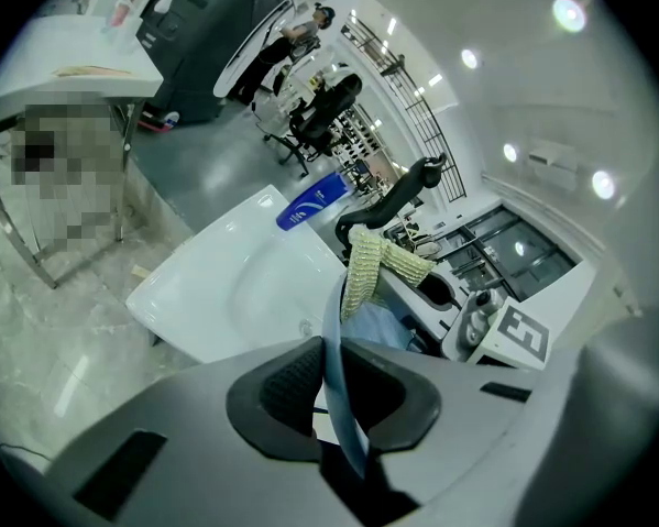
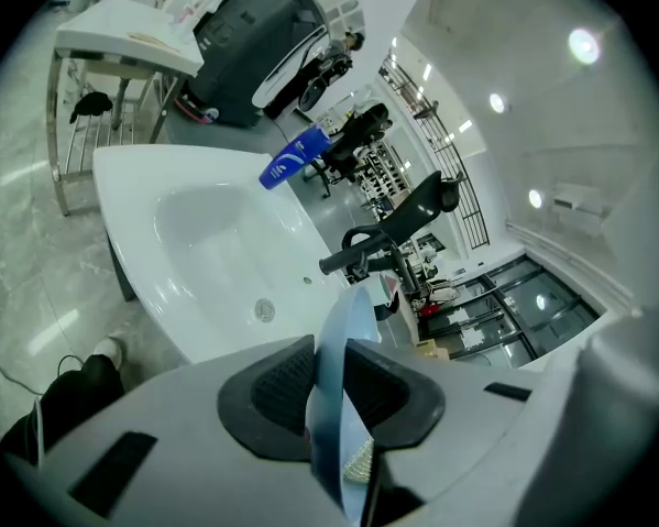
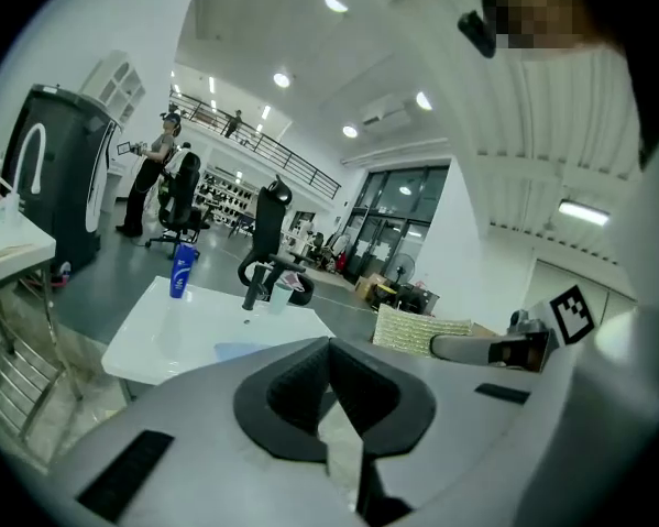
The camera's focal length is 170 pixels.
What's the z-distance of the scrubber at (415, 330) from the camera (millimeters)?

The depth of the scrubber at (415, 330) is 183 mm.

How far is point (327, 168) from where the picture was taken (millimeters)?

In this image, the depth of point (327, 168) is roughly 6026 mm.

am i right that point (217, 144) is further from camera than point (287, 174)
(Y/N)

N

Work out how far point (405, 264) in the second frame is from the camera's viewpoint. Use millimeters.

Relative to the camera, point (405, 264) in the second frame sits at a depth of 698 mm.

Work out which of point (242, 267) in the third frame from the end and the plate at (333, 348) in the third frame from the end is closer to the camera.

Out of point (242, 267) in the third frame from the end and the plate at (333, 348) in the third frame from the end, closest to the camera is the plate at (333, 348) in the third frame from the end.

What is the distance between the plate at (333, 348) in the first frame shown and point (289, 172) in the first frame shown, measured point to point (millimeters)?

The 3D distance between the plate at (333, 348) in the first frame shown and point (289, 172) in the first frame shown comes to 1927 mm.

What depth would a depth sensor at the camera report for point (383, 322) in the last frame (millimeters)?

The camera is separated from point (383, 322) in the last frame by 195 mm.

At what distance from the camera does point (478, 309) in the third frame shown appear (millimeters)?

From where the picture was taken, point (478, 309) in the third frame shown is about 2445 mm away.

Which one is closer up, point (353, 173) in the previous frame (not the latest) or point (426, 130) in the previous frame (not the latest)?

For point (353, 173) in the previous frame (not the latest) versus point (426, 130) in the previous frame (not the latest), closer to the camera is point (353, 173) in the previous frame (not the latest).

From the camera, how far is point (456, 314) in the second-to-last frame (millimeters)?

From the look of it, point (456, 314) in the second-to-last frame is 3853 mm from the camera.

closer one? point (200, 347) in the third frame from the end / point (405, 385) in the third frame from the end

Comparing point (200, 347) in the third frame from the end and point (405, 385) in the third frame from the end, the smaller distance from the camera belongs to point (405, 385) in the third frame from the end.

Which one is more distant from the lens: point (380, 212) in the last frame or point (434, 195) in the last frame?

Seen from the camera, of point (380, 212) in the last frame and point (434, 195) in the last frame the further one is point (380, 212) in the last frame.

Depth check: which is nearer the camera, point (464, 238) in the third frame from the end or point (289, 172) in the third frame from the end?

Looking at point (464, 238) in the third frame from the end and point (289, 172) in the third frame from the end, the camera sits closer to point (289, 172) in the third frame from the end.

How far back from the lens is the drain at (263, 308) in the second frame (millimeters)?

The camera's distance to the drain at (263, 308) in the second frame comes out to 371 mm.

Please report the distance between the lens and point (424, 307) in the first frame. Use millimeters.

The camera's distance to point (424, 307) in the first frame comes out to 153 mm.

